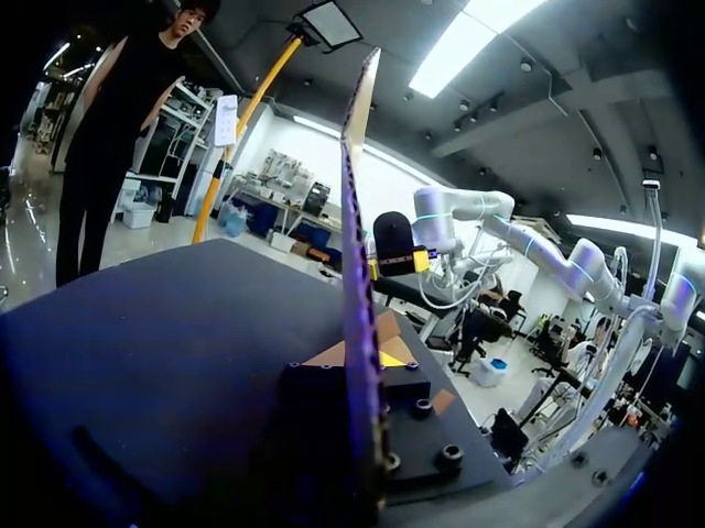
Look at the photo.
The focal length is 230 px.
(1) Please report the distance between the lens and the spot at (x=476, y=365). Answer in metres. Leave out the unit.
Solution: 2.1
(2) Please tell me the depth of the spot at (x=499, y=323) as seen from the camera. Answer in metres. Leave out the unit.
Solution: 1.9
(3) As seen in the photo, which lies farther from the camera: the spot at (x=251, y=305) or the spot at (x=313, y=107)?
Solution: spot at (x=313, y=107)
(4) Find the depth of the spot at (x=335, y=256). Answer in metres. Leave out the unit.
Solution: 4.4
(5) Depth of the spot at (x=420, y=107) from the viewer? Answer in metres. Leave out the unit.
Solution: 3.3
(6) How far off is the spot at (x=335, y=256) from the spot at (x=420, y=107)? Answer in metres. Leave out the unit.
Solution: 3.2
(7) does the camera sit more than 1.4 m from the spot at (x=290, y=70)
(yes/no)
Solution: Yes
